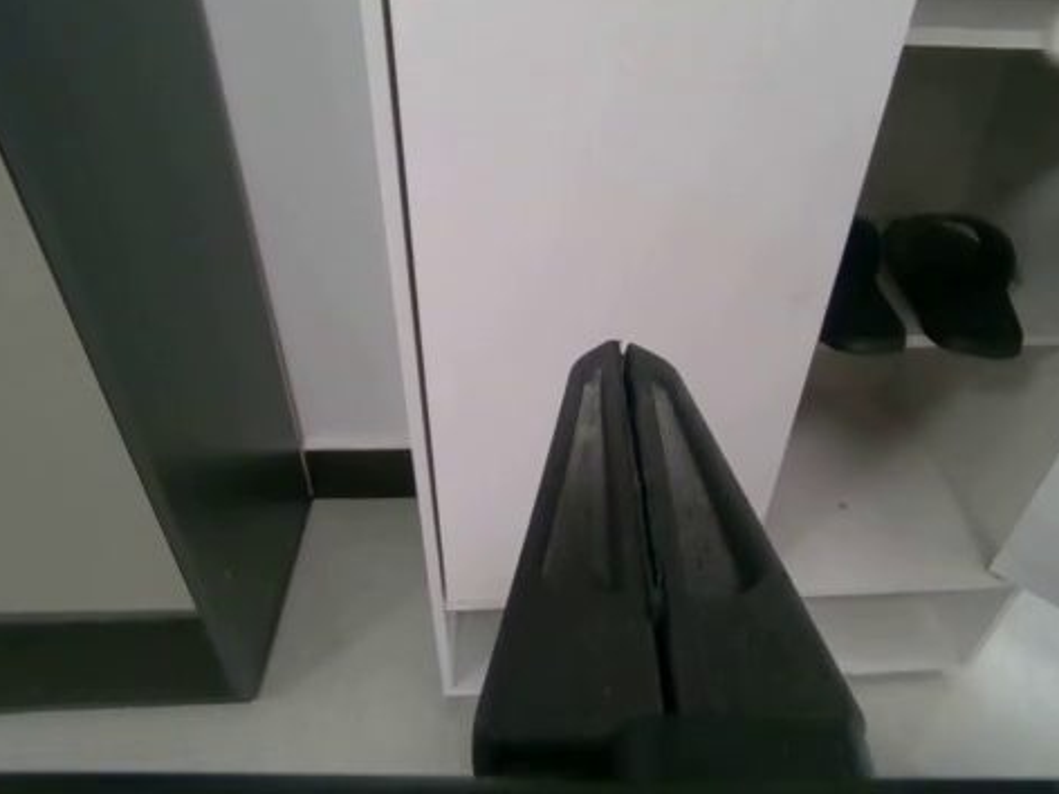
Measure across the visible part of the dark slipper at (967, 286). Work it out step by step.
Actual size ≈ 8.5 cm
Edge pixels: (902, 292), (1007, 283)
Size in pixels = √((1007 - 902)² + (292 - 283)²) = 105 px
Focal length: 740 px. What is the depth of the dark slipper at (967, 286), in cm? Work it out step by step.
Depth = focal length · actual size / size in pixels = 740 · 8.5 / 105 = 59.9 cm
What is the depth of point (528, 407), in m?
0.511
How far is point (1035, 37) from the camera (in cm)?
42.1
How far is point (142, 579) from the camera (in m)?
0.583
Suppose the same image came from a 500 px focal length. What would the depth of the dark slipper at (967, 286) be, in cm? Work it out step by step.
Depth = focal length · actual size / size in pixels = 500 · 8.5 / 105 = 40.5 cm
